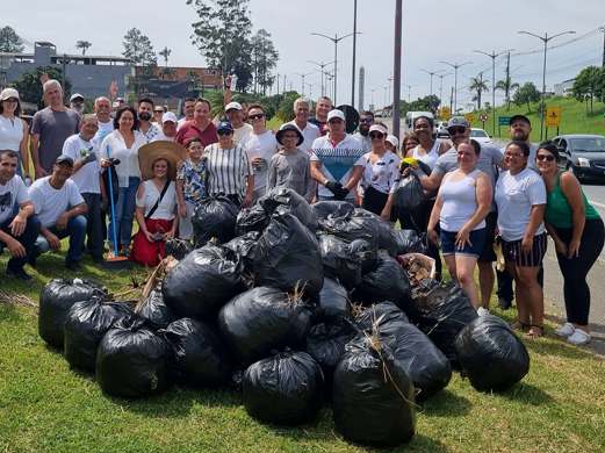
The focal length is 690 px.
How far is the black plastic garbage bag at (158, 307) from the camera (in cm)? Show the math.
Endpoints: (151, 290), (174, 320)
True size: about 25.8 cm
Apparent size = sqrt((174 - 151)^2 + (320 - 290)^2) = 38 px
Distance = focal length * true size / apparent size = 690 * 25.8 / 38 = 468.5 cm
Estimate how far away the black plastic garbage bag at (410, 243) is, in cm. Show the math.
Endpoints: (395, 242), (424, 242)
True size: about 26.8 cm
Apparent size = 424 - 395 = 29 px
Distance = focal length * true size / apparent size = 690 * 26.8 / 29 = 637.7 cm
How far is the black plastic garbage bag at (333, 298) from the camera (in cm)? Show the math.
Endpoints: (327, 277), (327, 319)
True size: about 27.4 cm
Apparent size = 319 - 277 = 42 px
Distance = focal length * true size / apparent size = 690 * 27.4 / 42 = 450.1 cm
